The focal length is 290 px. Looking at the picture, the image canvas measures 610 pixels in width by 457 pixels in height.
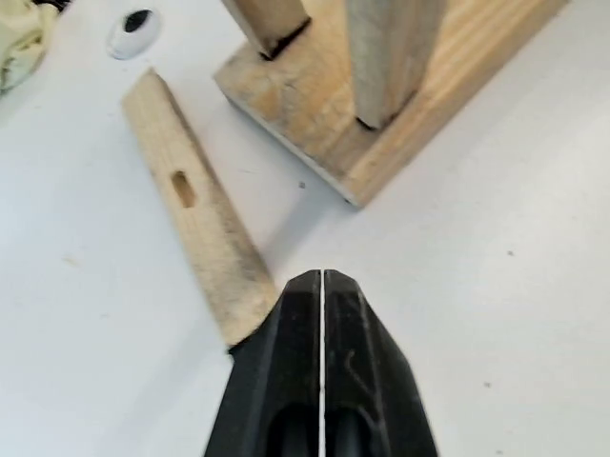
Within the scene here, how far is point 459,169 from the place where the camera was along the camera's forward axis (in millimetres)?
167

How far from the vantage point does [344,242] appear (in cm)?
17.4

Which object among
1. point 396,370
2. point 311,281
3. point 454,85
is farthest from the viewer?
point 454,85

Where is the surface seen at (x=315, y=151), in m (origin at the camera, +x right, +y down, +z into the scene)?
(0.001, -0.059, 0.172)

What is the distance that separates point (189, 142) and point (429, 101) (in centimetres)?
16.2

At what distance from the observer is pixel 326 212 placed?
0.181 meters

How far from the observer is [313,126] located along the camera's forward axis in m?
0.177

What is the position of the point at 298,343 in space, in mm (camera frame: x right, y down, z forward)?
(-3, 21, 64)

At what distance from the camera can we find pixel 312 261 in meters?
0.177

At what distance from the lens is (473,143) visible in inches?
6.65

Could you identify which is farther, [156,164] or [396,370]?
[156,164]

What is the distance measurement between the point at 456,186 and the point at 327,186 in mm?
75

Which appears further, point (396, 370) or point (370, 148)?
point (370, 148)

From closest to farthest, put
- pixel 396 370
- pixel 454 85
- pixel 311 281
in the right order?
pixel 396 370, pixel 311 281, pixel 454 85

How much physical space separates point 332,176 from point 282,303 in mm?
110

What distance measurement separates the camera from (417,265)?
0.162 meters

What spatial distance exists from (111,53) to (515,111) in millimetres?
354

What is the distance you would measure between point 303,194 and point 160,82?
16.1cm

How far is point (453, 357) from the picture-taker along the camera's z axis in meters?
0.149

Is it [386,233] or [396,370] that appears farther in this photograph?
[386,233]

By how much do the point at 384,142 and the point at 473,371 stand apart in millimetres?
129

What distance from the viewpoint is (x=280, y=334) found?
0.066 metres

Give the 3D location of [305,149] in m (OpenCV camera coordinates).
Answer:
(-0.005, -0.061, 0.175)
